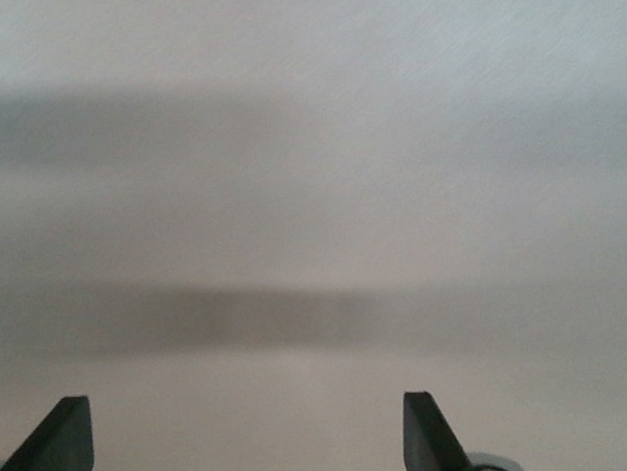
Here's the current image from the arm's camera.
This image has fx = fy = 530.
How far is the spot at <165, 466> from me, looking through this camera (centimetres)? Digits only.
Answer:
26.3
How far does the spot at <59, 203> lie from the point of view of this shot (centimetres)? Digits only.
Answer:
22.1
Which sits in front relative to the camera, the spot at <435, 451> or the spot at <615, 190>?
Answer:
spot at <435, 451>
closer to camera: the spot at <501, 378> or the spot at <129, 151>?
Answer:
spot at <129, 151>
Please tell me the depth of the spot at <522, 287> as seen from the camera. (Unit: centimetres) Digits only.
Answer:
25.1
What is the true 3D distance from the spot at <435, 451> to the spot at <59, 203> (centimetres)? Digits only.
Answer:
17.9
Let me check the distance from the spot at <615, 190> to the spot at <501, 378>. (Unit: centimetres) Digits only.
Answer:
10.2
